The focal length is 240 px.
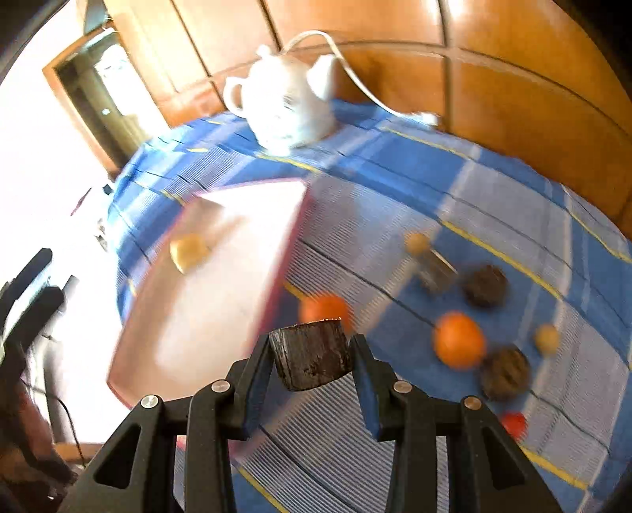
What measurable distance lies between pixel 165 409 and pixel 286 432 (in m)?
0.126

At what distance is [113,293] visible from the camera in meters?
0.329

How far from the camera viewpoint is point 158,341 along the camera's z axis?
0.768 ft

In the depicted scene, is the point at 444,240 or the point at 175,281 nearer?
the point at 444,240

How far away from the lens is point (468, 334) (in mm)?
140

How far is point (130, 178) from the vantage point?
25.23 inches

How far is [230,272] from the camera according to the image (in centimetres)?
25.7

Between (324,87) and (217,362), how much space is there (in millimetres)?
398

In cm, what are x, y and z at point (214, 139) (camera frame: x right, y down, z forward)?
(-25.8, -36.5, 54.1)

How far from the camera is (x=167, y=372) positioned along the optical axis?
0.209 m

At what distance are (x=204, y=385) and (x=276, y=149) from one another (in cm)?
37.0

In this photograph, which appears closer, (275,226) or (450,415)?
(450,415)

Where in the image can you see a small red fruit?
[513,424]

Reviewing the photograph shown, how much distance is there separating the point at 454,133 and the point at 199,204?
45.4 cm

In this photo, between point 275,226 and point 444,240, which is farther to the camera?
point 275,226

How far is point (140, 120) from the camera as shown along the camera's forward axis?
8.904 ft

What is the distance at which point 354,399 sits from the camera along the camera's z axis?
16.5 centimetres

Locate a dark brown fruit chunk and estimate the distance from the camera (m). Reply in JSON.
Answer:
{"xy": [311, 361], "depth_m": 0.097}

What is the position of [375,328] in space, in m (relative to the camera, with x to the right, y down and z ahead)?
(0.054, 0.043, 0.192)
